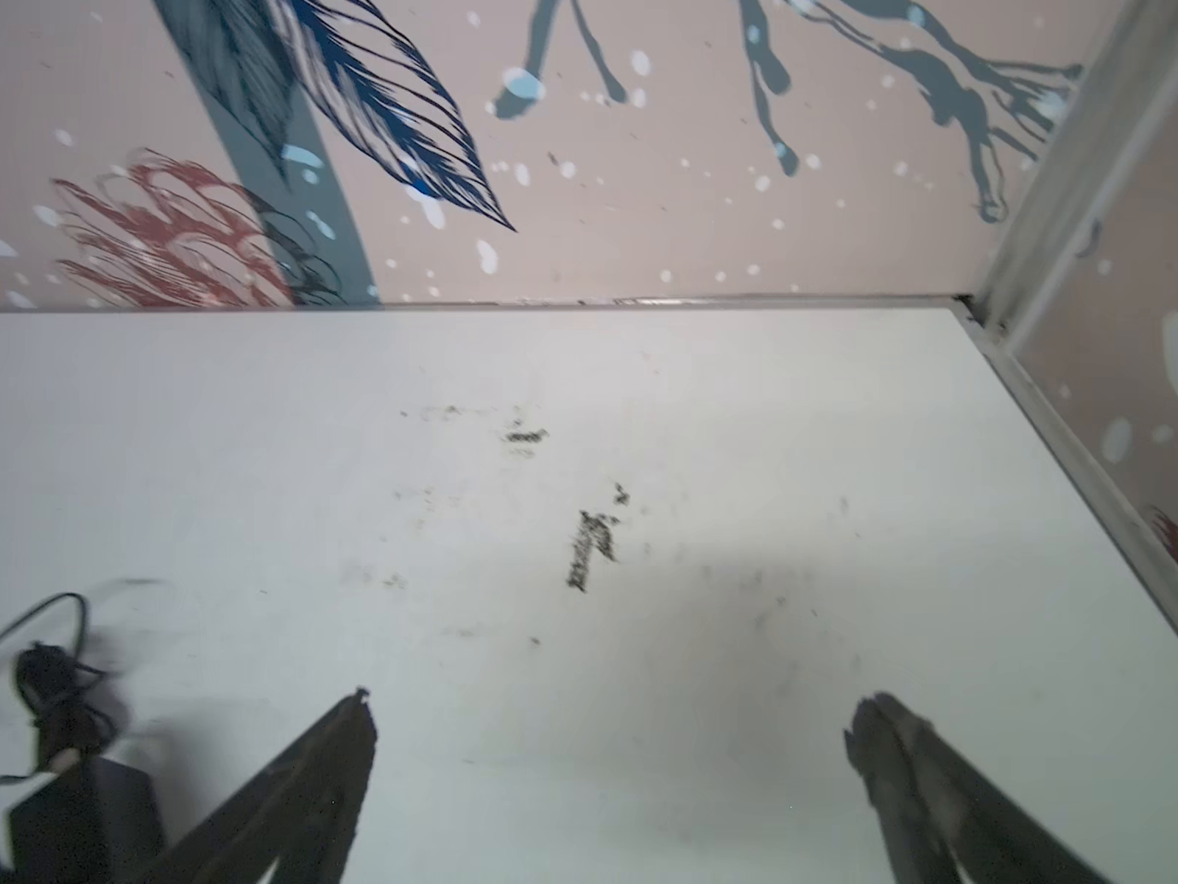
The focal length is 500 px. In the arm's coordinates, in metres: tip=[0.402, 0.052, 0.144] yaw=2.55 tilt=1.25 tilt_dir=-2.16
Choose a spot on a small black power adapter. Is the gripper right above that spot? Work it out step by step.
Small black power adapter: pixel (85, 815)
Where the gripper would land: (615, 842)
Error right in the picture: about -0.199 m
Error up in the picture: about 0.009 m
Picture right, in the arm's axes = (cos(yaw), sin(yaw)) = (cos(2.55), sin(2.55)) = (-0.830, 0.558)
Picture up, in the arm's axes = (-sin(yaw), cos(yaw)) = (-0.558, -0.830)
Move = error right * picture right + error up * picture up = -0.199 * (-0.830, 0.558) + 0.009 * (-0.558, -0.830) = (0.160, -0.119) m
Goal = tip + move = (0.402, 0.052) + (0.160, -0.119) = (0.562, -0.067) m
Length of the move = sqrt(0.160^2 + (-0.119)^2) = 0.199 m
Lined up (within 0.02 m)? 0.199 >= 0.02, so no
